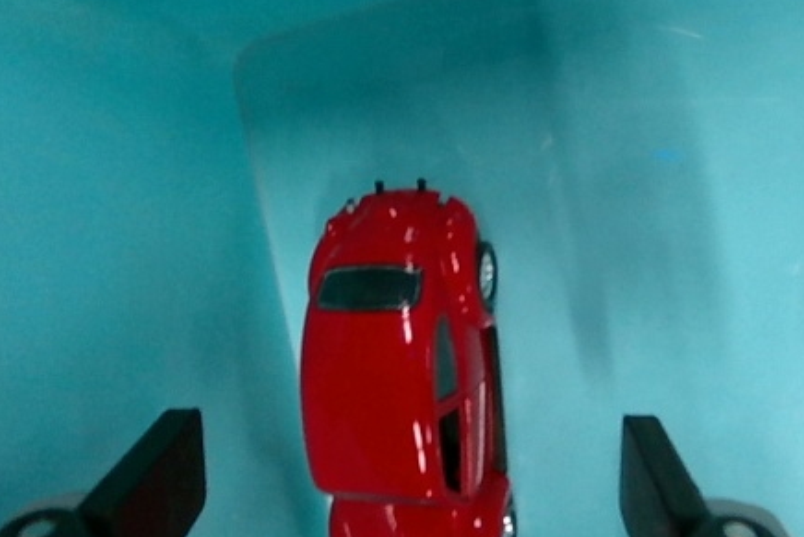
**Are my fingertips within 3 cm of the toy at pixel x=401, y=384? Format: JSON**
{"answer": true}

